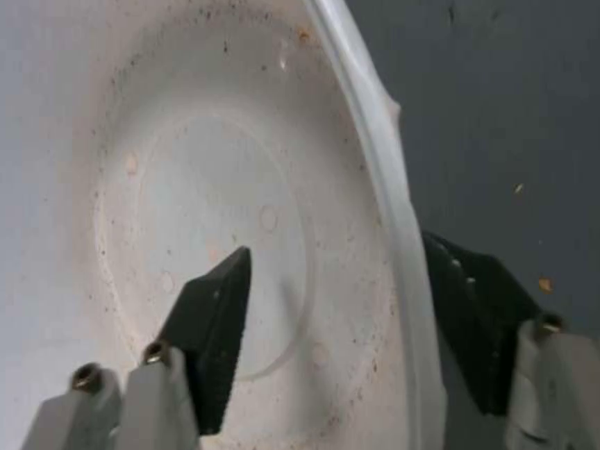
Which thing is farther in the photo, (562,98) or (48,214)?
(48,214)

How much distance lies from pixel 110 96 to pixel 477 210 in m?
0.193

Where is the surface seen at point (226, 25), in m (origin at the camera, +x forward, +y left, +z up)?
(0.162, 0.035, 0.071)

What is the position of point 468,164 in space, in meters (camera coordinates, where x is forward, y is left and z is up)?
(0.153, -0.077, 0.021)

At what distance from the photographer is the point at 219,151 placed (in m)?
0.177

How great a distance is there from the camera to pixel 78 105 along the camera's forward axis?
0.612ft

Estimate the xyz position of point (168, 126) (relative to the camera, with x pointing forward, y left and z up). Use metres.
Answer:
(0.183, 0.070, 0.039)

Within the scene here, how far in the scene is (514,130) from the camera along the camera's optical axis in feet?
0.470

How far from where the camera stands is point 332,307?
0.175 meters

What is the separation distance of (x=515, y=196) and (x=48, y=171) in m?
0.241

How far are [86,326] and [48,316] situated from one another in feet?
0.069

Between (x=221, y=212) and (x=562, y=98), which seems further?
(x=221, y=212)

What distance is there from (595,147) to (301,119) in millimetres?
123

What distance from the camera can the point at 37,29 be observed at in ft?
0.563

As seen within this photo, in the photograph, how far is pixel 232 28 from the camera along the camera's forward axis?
0.530 ft

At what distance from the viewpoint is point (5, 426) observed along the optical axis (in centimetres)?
18.7

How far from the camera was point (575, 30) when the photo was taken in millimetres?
130

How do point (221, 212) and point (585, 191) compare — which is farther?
point (221, 212)

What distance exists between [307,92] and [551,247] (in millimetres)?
121

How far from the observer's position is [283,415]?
186mm

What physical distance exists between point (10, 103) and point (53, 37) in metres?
0.036
